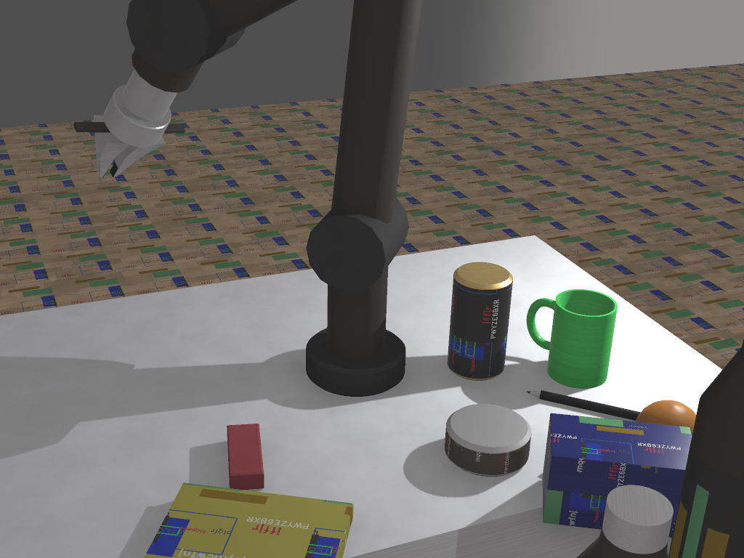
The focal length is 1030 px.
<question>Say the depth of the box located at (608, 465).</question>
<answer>approximately 35.5 in</answer>
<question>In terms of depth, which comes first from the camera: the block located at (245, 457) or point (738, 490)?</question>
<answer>point (738, 490)</answer>
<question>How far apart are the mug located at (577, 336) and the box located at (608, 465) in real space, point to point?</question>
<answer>approximately 9.8 in</answer>
